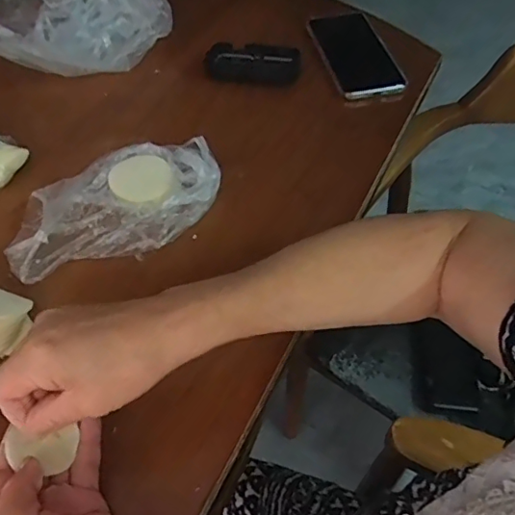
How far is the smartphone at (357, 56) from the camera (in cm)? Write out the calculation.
Opposite edges: (334, 15), (379, 97)
Real size across the line of sight ≈ 11.1 cm
Apparent size = √((379 − 334)² + (97 − 15)²) = 94 px
Focal length ≈ 540 px
Distance from the camera = focal length × real size ÷ apparent size = 540 × 11.1 ÷ 94 = 63.8 cm
